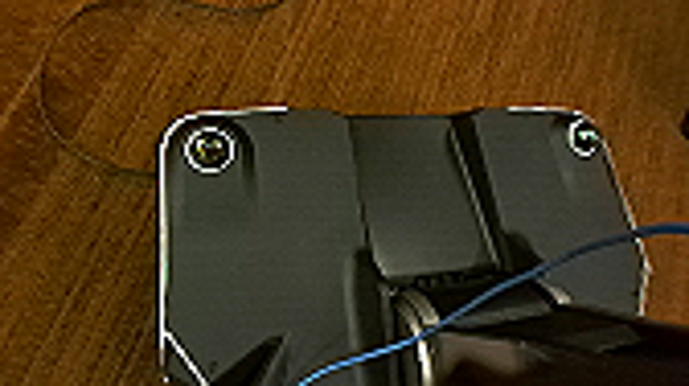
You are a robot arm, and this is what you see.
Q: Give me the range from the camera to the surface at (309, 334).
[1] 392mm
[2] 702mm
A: 1
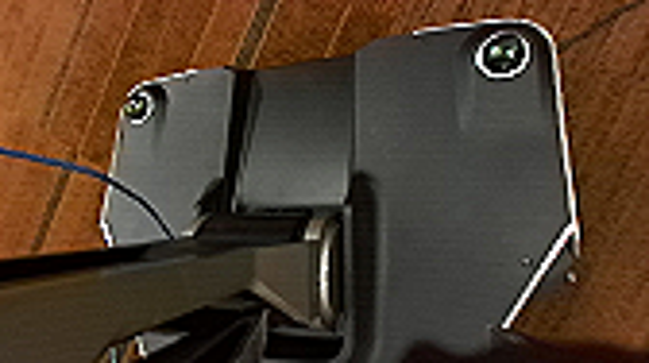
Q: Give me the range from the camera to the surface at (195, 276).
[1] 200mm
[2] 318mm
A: 1
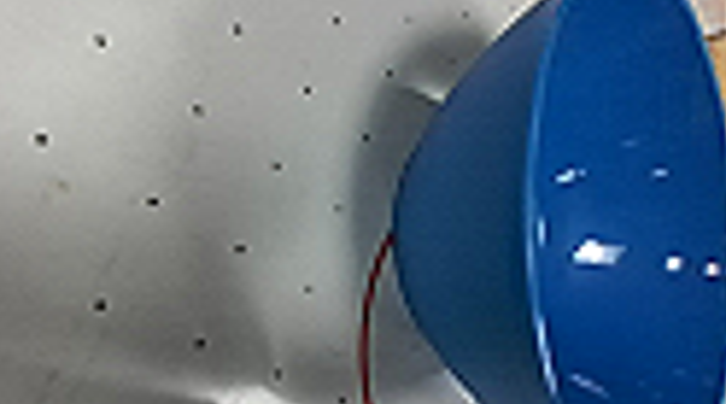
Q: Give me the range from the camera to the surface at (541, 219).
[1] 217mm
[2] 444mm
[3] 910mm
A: 1
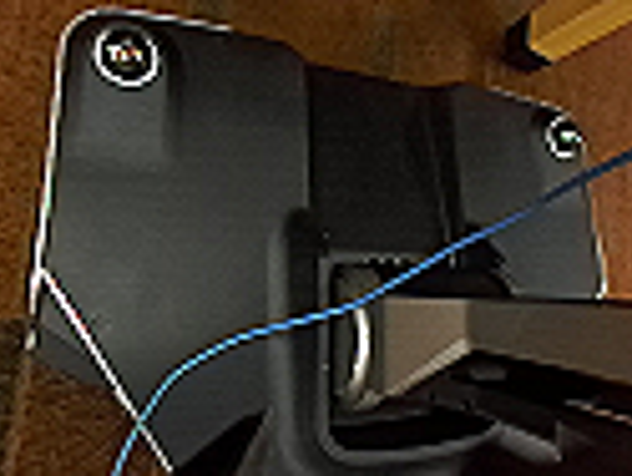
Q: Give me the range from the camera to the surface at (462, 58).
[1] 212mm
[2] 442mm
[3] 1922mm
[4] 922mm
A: 4
